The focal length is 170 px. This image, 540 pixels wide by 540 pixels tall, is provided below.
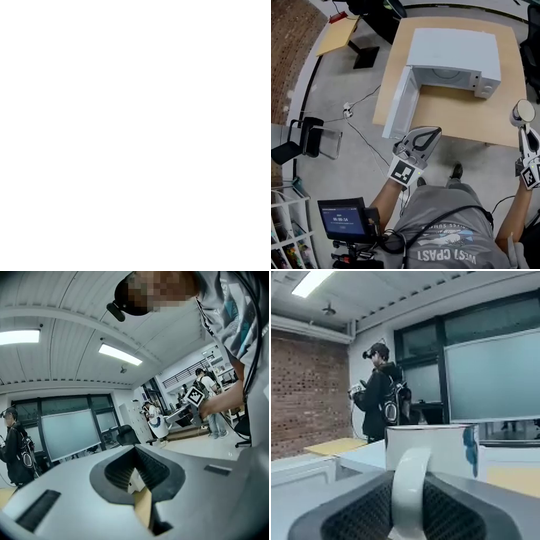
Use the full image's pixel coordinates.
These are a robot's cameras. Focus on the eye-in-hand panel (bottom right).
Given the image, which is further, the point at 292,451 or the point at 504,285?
the point at 292,451

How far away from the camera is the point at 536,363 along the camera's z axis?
2.10 meters

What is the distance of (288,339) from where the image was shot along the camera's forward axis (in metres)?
2.69

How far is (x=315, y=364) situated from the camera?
317.4 cm

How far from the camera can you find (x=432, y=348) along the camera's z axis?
3.02m

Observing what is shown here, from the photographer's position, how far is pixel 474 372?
2632mm

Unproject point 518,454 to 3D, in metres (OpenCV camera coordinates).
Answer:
(1.516, 0.703, 2.129)

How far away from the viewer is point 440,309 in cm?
261.5

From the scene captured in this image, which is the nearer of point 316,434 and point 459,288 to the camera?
point 459,288

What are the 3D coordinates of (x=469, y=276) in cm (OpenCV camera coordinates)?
(94.6, -186.9, 206.0)

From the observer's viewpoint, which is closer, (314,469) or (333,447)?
(314,469)

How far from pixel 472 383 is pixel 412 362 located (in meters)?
1.20

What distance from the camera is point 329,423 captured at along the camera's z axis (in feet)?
11.30

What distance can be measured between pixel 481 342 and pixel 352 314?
8.119 ft

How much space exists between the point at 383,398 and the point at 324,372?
2.38m

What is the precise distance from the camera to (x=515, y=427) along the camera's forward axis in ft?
7.86

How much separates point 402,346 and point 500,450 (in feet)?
8.31
